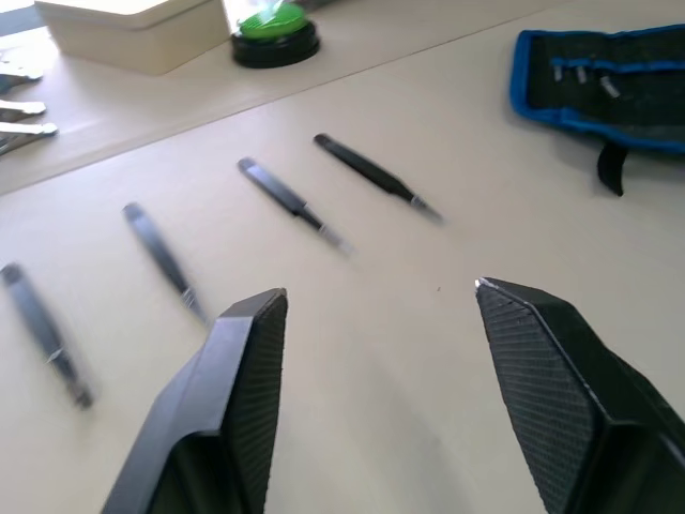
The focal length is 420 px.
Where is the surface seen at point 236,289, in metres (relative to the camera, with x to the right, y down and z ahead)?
(-0.055, 0.018, 0.214)

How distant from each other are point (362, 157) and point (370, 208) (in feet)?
0.130

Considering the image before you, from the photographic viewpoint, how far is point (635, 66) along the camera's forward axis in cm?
30.3

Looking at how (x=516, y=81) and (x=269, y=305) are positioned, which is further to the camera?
(x=516, y=81)

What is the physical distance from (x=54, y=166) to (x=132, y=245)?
130 mm

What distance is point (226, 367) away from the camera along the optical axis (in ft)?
0.212

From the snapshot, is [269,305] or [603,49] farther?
[603,49]

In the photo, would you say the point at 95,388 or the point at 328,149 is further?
the point at 328,149

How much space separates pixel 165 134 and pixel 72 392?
0.711 feet

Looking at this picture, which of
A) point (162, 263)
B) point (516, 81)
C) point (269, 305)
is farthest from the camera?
point (516, 81)

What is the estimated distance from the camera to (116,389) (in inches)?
7.12

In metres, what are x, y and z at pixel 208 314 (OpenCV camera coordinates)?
(-0.065, 0.029, 0.204)

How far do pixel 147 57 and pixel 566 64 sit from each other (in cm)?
36.8

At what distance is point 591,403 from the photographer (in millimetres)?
58

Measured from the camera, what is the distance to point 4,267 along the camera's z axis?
0.243 meters

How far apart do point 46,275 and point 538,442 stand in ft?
0.857

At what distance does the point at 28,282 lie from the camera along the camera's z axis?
0.232 meters

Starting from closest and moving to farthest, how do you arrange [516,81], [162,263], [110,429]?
[110,429] < [162,263] < [516,81]

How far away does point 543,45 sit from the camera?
0.344 metres

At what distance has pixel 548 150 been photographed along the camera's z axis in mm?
276

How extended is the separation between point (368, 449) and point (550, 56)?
329 mm

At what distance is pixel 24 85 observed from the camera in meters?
0.442

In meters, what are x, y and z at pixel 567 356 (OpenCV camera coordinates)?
(0.034, 0.015, 0.064)
